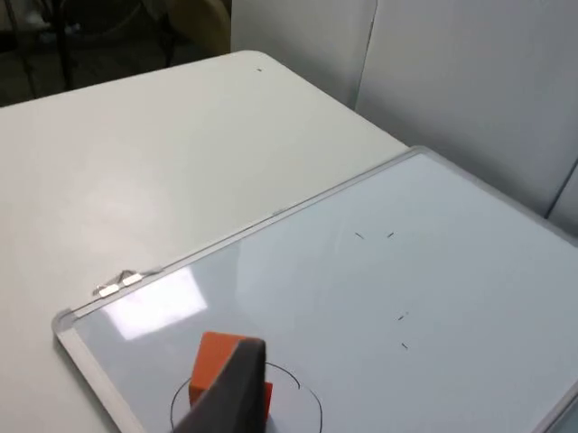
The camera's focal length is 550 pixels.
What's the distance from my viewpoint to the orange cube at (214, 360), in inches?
16.6 in

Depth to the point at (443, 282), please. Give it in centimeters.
65.0 cm

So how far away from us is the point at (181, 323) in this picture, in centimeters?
57.0 cm

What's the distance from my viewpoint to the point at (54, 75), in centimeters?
230.0 cm

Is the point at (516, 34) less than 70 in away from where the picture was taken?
Yes

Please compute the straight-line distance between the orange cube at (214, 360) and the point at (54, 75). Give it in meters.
2.218 m

